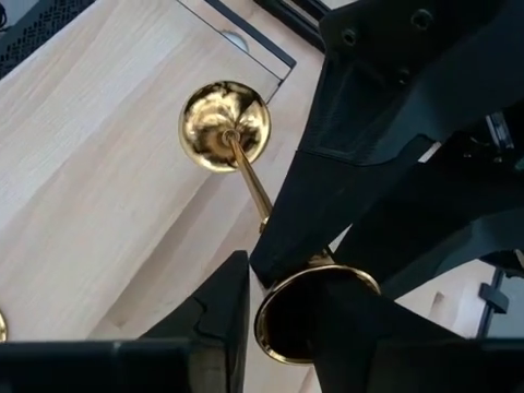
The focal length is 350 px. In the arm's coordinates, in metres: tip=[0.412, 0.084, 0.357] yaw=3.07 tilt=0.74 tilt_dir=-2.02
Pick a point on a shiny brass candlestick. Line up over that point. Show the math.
Shiny brass candlestick: pixel (226, 118)
Going straight down, the gripper lands at: (270, 261)
Error right in the picture: about -0.004 m
Error up in the picture: about 0.070 m
Picture right, in the arm's axes = (cos(yaw), sin(yaw)) = (cos(3.07), sin(3.07)) = (-0.997, 0.072)
Picture up, in the arm's axes = (-sin(yaw), cos(yaw)) = (-0.072, -0.997)
Move = error right * picture right + error up * picture up = -0.004 * (-0.997, 0.072) + 0.070 * (-0.072, -0.997) = (-0.001, -0.070) m
Goal = tip + move = (0.412, 0.084) + (-0.001, -0.070) = (0.411, 0.014) m
Distance to move = sqrt((-0.001)^2 + (-0.070)^2) = 0.070 m
Lined up already (within 0.02 m)? 0.070 >= 0.02, so no
